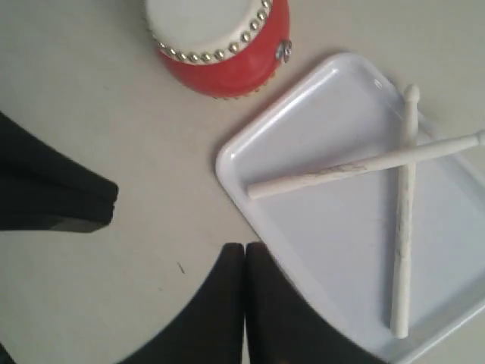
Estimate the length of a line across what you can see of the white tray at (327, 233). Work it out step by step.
Actual span ~ 27.4 cm
Edge pixels: (277, 101), (464, 321)
Apparent span = sqrt((464 - 277)**2 + (321 - 101)**2) = 289 px
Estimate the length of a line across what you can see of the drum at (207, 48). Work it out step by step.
Actual span ~ 13.4 cm
Edge pixels: (158, 48), (290, 48)
Apparent span = 290 - 158 = 132 px
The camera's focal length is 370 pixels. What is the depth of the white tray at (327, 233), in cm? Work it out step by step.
Distance from the camera = focal length * actual span / apparent span = 370 * 27.4 / 289 = 35.1 cm
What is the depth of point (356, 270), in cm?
36.8
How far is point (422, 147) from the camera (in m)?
0.348
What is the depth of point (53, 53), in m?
0.529
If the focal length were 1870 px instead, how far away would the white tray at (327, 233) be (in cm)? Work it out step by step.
Distance from the camera = focal length * actual span / apparent span = 1870 * 27.4 / 289 = 177.3 cm
